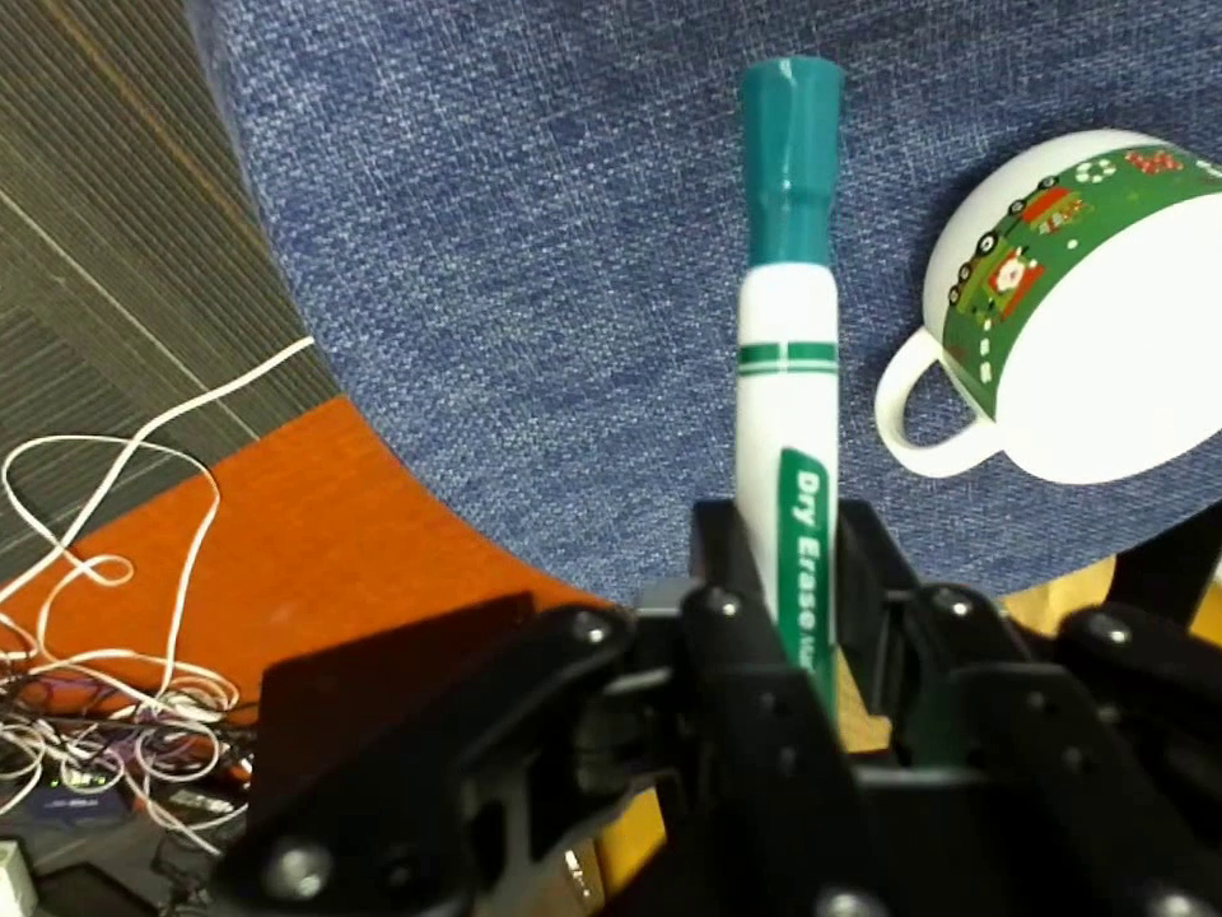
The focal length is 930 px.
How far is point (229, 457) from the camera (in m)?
1.309
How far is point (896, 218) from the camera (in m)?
0.376
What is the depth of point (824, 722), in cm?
9.5
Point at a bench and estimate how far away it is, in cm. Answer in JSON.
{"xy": [500, 279], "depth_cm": 35.7}
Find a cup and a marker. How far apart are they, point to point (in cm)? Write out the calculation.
Cup: pixel (1164, 339), depth ≈ 33.9 cm
Marker: pixel (788, 312), depth ≈ 15.9 cm
Difference in the image plane ≈ 17.1 cm
Depth difference = 33.9 - 15.9 = 18.0 cm
Straight-line distance = √(difference in the image plane² + depth difference²) = √(17.1² + 18.0²) = 24.8 cm
